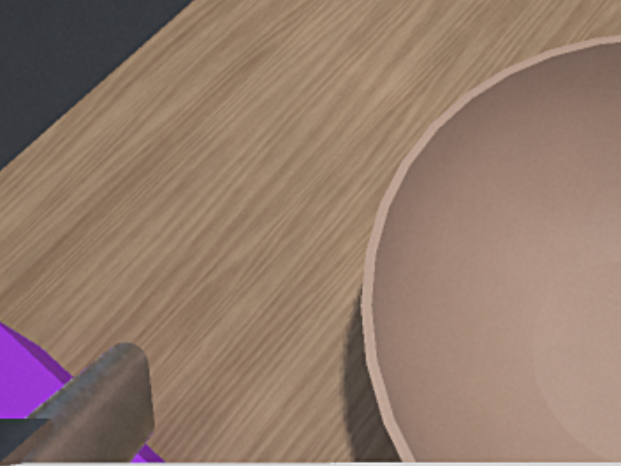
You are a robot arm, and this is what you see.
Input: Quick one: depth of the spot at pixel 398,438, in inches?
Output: 6.6 in
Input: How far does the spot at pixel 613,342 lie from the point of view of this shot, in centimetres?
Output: 22.8 cm
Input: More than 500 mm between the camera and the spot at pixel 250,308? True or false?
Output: false
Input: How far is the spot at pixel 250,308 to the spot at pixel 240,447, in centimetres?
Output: 5.4 cm
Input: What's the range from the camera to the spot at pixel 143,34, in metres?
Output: 1.418 m
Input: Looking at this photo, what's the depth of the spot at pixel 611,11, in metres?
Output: 0.307 m
